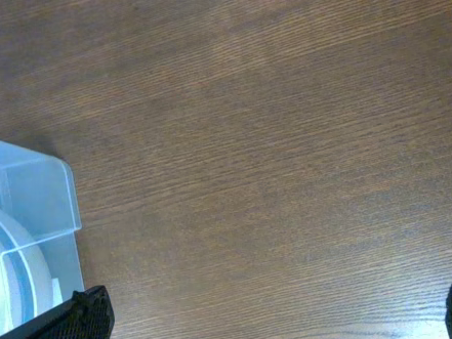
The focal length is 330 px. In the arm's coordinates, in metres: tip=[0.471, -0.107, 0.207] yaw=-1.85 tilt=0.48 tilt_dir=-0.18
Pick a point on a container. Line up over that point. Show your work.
Container: pixel (13, 220)
Going straight down, the gripper lands at: (284, 232)
Gap right in the picture ≈ -0.242 m
Gap up in the picture ≈ 0.009 m
Picture right, in the arm's axes = (cos(yaw), sin(yaw)) = (cos(-1.85), sin(-1.85)) = (-0.276, -0.961)
Picture up, in the arm's axes = (-sin(yaw), cos(yaw)) = (0.961, -0.276)
Move = gap right × picture right + gap up × picture up = -0.242 × (-0.276, -0.961) + 0.009 × (0.961, -0.276) = (0.075, 0.230) m
New position = tip + move = (0.471, -0.107) + (0.075, 0.230) = (0.546, 0.123) m
Length of the move = √(0.075² + 0.230²) = 0.242 m
Lined up before the move (within 0.02 m)? 0.242 ≥ 0.02, so no
